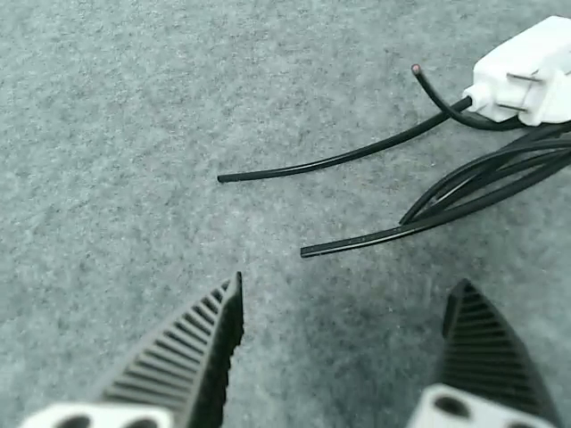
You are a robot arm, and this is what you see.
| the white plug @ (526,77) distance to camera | 15 cm |
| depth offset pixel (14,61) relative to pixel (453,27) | 6 cm |
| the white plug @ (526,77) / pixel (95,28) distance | 24 cm |
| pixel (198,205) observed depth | 19 cm |
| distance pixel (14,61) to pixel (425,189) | 26 cm |
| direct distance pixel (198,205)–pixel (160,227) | 2 cm |
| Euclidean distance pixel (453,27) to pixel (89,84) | 20 cm |
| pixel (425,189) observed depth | 16 cm |
